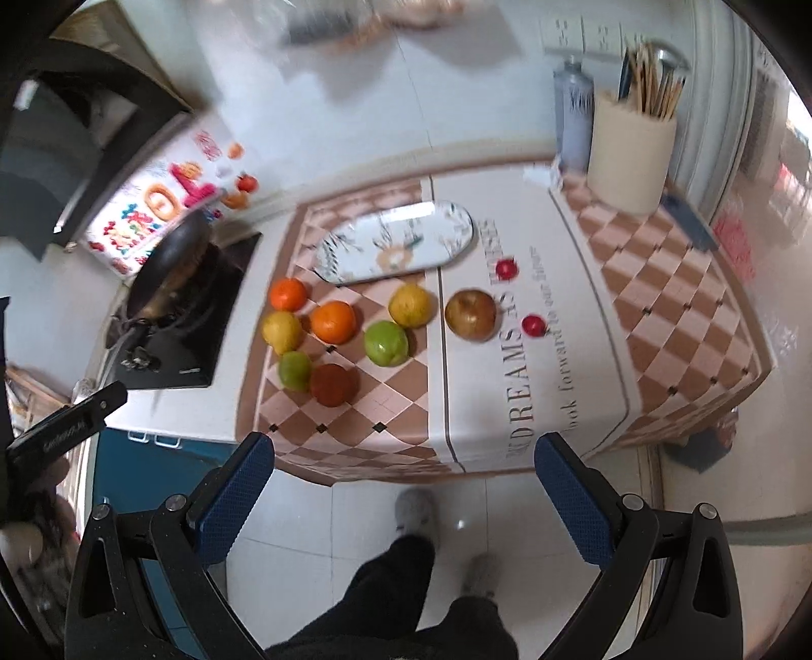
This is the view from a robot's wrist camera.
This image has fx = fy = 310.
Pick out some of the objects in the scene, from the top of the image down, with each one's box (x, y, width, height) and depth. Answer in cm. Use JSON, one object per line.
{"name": "beige utensil holder", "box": [587, 94, 89, 120], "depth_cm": 32.2}
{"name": "small red fruit", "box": [236, 173, 22, 21], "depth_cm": 62.5}
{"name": "white rectangular plate", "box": [313, 201, 160, 84], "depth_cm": 49.1}
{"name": "black frying pan", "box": [126, 210, 85, 110], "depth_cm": 61.6}
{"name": "black stove", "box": [114, 234, 146, 155], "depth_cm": 55.7}
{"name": "small red fruit", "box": [495, 257, 24, 24], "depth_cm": 41.0}
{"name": "orange fruit", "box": [269, 278, 39, 34], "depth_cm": 47.3}
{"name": "yellow lemon", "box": [388, 284, 46, 44], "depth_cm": 39.3}
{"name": "brown round fruit", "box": [445, 289, 52, 53], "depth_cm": 35.0}
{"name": "orange fruit", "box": [310, 301, 47, 44], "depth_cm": 41.2}
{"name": "yellow lemon", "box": [262, 311, 41, 44], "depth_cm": 43.0}
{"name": "small red fruit", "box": [522, 314, 26, 23], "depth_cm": 35.8}
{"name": "green apple", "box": [364, 320, 45, 47], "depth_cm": 37.0}
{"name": "green apple", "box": [278, 351, 34, 40], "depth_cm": 39.1}
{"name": "brown round fruit", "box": [310, 364, 45, 44], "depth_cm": 36.5}

